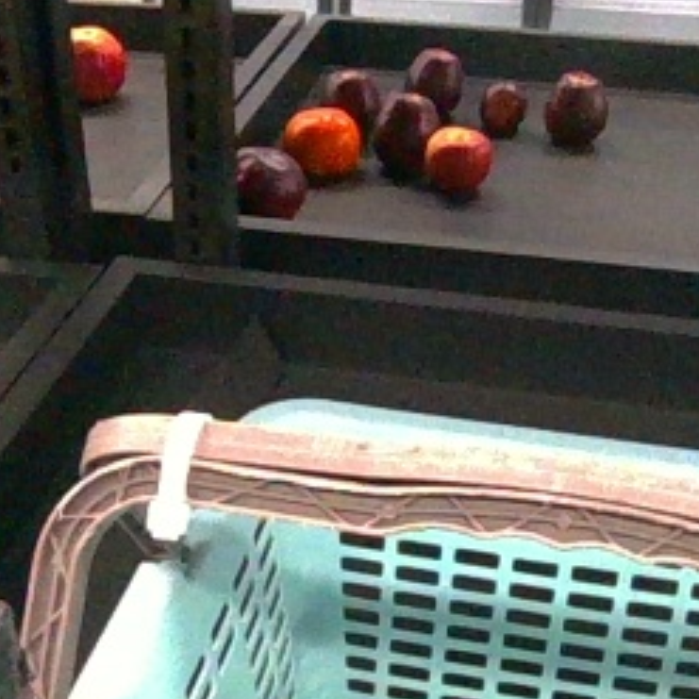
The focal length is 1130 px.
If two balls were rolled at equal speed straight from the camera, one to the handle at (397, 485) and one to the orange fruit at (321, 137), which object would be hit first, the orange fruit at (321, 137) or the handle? the handle
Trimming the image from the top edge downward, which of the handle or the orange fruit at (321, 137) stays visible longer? the handle
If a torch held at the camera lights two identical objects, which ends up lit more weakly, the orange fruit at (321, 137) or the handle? the orange fruit
